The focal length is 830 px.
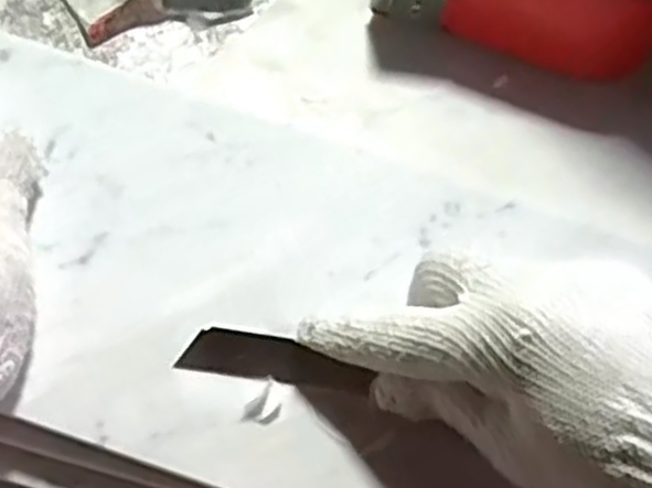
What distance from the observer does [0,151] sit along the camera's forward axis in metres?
0.31

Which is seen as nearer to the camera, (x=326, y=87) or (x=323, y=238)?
(x=323, y=238)

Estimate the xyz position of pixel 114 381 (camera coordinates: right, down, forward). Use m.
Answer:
(-0.077, 0.051, 0.298)

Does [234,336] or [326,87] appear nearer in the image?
[234,336]

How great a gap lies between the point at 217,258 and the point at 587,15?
0.816 ft

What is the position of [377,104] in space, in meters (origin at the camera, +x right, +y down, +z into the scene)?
(0.027, -0.072, 0.456)

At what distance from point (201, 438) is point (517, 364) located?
4.56 inches

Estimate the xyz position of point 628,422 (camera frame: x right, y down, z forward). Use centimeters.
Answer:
(8.8, 5.2, 23.9)

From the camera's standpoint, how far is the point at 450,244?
0.34m

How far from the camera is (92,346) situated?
0.30m

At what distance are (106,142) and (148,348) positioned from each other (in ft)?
0.30

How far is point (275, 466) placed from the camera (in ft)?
0.95

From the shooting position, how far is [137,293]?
31.5 cm

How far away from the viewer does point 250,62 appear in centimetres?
47.1

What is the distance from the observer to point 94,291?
31.4 cm

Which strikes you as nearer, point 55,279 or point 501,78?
point 55,279

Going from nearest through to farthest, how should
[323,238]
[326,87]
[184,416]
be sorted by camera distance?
[184,416], [323,238], [326,87]

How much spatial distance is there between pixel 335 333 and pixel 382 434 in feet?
0.14

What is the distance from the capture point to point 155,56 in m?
0.48

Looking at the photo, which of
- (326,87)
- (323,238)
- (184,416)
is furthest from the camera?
(326,87)

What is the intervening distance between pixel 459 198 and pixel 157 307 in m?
0.13

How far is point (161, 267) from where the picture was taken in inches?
12.64

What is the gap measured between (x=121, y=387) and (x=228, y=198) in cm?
8.7
